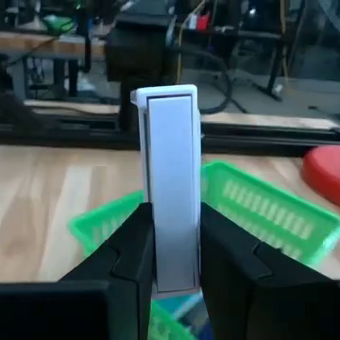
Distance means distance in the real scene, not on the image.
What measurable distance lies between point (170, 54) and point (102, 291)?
1.138ft

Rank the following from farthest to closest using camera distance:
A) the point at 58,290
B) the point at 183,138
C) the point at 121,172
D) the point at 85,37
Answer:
the point at 85,37 → the point at 121,172 → the point at 183,138 → the point at 58,290

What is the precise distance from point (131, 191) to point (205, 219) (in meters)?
0.235

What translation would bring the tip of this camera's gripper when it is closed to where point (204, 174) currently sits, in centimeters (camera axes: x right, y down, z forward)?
(2.5, -1.5, 15.6)

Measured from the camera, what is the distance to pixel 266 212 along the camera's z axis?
254mm

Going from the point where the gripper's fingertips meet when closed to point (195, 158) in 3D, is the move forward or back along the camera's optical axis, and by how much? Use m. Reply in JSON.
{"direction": "back", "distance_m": 0.023}

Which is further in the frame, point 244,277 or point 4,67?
point 4,67

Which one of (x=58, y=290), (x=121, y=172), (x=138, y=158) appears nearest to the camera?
(x=58, y=290)

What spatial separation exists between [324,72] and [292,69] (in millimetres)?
492

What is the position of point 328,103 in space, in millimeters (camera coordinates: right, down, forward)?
(2123, -897, 4251)

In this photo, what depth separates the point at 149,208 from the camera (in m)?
0.099

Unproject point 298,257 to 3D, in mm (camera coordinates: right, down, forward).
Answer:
(96, 66, 237)

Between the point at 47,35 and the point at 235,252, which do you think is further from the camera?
the point at 47,35

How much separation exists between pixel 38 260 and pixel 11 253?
0.071 ft

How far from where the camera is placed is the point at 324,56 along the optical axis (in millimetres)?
4371

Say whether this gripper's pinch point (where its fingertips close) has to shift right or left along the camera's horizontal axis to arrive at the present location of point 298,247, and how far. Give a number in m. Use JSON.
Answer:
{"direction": "right", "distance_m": 0.092}

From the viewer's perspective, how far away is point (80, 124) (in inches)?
16.88

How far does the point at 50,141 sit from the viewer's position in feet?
1.261

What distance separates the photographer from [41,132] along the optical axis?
381 mm

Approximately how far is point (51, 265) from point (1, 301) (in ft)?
0.674

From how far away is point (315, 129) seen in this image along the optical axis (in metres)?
0.503

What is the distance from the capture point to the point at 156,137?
0.084 m

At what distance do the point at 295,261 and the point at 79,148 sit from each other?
35.8 cm

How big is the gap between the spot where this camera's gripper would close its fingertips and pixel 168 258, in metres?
0.021

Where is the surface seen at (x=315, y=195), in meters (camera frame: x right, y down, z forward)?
(0.165, 0.029, 0.362)

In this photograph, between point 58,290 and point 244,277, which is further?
point 244,277

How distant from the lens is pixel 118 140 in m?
0.396
